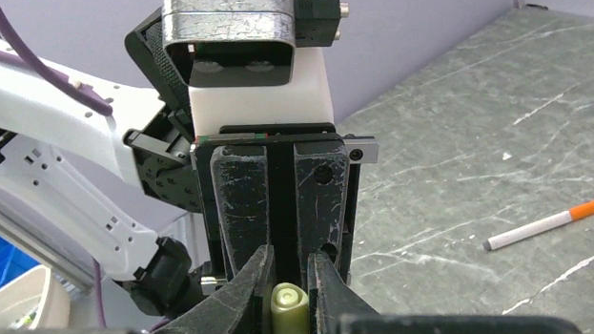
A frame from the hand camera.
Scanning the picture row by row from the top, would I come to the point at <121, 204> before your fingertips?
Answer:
Yes.
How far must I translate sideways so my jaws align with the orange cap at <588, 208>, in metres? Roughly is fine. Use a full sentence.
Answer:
The side-to-side move that centers the gripper on the orange cap at <588, 208> is 0.30 m right.
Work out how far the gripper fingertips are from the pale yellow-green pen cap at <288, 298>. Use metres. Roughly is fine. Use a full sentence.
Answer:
The pale yellow-green pen cap at <288, 298> is located 0.03 m from the end effector's fingertips.
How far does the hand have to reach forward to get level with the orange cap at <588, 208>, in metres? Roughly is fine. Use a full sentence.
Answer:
Along the gripper's pointing direction, the orange cap at <588, 208> lies ahead of the fingertips by 0.20 m.
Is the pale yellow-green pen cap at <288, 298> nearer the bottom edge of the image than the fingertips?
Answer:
Yes.
